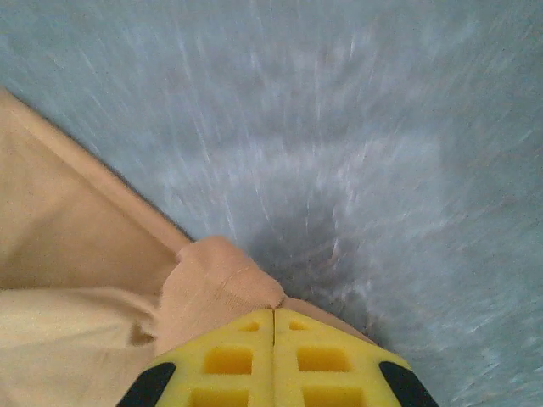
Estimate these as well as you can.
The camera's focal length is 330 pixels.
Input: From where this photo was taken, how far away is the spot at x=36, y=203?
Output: 23 cm
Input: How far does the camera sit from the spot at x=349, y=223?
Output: 21 cm
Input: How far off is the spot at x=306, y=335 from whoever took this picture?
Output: 7 cm
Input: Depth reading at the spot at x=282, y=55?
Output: 22 cm
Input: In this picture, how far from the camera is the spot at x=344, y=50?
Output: 21 cm
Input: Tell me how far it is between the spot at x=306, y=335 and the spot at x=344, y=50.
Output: 19 cm
